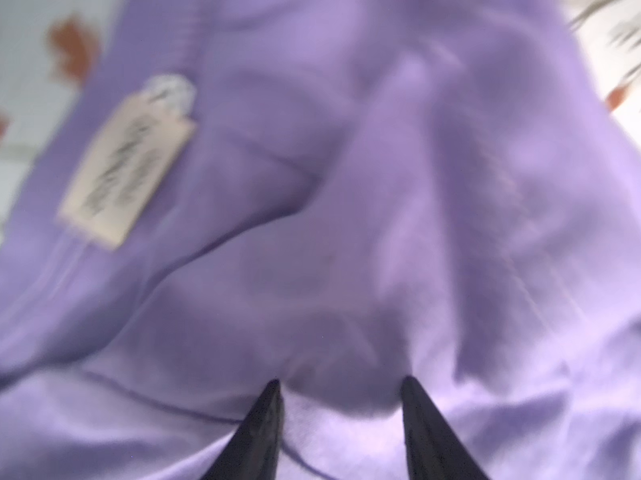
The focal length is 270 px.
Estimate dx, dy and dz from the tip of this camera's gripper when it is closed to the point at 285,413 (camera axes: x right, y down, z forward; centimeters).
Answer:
(-1.9, 0.6, 0.1)

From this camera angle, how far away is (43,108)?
82 millimetres

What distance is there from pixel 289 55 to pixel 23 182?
0.276 feet

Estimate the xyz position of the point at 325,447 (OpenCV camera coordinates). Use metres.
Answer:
(0.002, 0.076, 0.105)

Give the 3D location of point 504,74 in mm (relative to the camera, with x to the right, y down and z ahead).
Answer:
(55, -46, 76)

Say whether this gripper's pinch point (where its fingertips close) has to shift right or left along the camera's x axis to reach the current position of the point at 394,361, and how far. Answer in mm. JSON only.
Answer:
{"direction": "right", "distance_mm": 21}

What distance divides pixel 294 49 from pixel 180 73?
33 millimetres

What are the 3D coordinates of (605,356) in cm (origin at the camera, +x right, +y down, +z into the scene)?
(10.7, 4.1, 9.2)

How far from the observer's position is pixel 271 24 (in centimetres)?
7.8

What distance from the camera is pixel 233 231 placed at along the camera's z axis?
9.4cm

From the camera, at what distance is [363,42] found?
0.245 feet

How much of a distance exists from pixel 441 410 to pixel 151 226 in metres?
0.123

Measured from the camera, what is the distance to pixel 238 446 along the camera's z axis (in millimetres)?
67

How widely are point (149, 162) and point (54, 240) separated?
36mm

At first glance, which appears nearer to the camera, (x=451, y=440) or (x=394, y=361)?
(x=451, y=440)

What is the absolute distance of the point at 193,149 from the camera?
0.294ft

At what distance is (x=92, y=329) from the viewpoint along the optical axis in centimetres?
9.5

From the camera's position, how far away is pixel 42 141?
0.084 metres

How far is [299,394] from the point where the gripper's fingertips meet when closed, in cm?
1.8

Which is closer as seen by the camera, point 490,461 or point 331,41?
point 331,41

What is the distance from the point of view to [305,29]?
0.250ft

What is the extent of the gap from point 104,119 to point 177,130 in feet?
0.061

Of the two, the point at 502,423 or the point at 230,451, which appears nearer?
the point at 230,451

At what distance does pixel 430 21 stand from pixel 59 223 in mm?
122

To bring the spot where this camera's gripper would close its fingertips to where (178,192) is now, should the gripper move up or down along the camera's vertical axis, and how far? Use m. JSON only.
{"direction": "up", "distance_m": 0.065}
